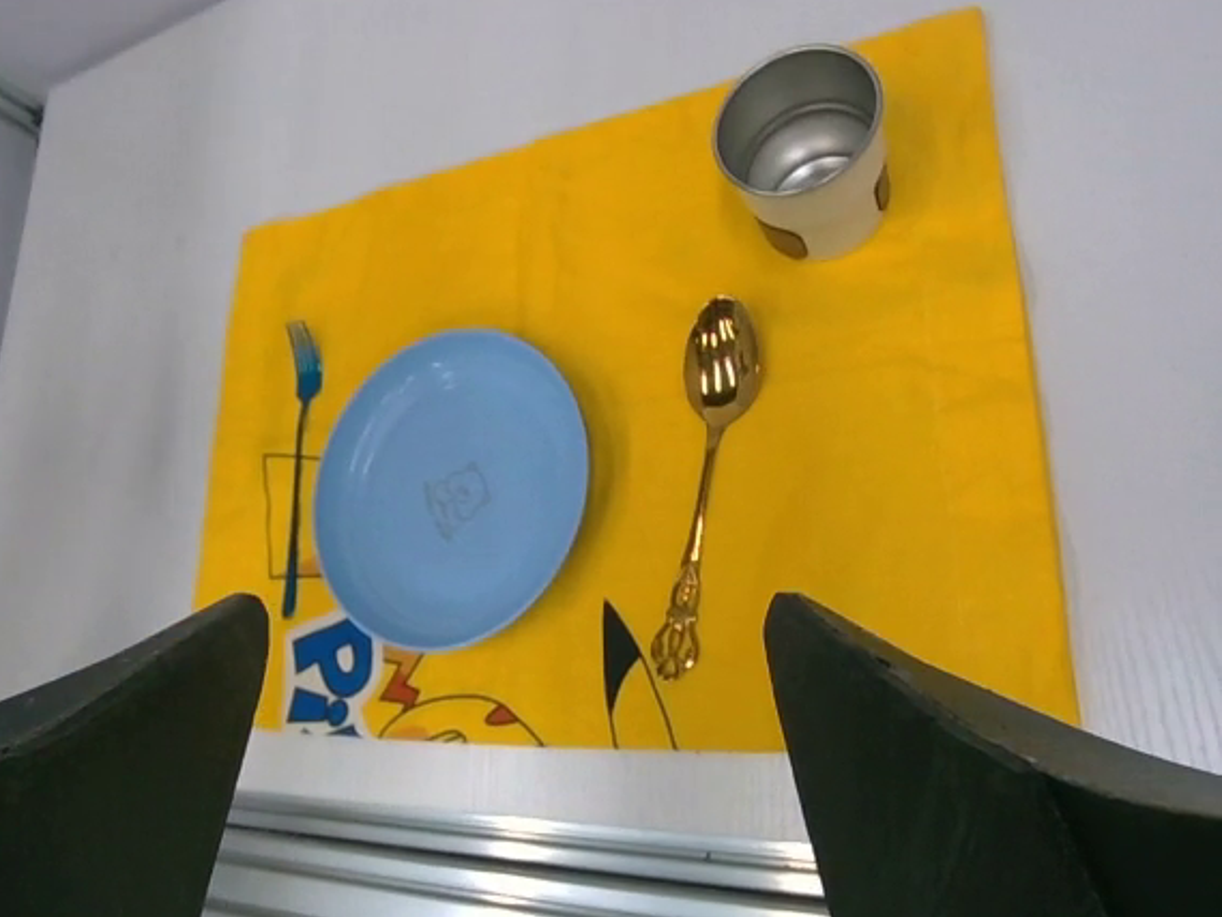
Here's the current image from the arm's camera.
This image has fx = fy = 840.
**Going by the picture, should the metal cup be shifted left or right to make it less off-centre?**
left

**Nudging the metal cup so it sits further from the image's vertical centre line means moving it which way, left or right?**
right

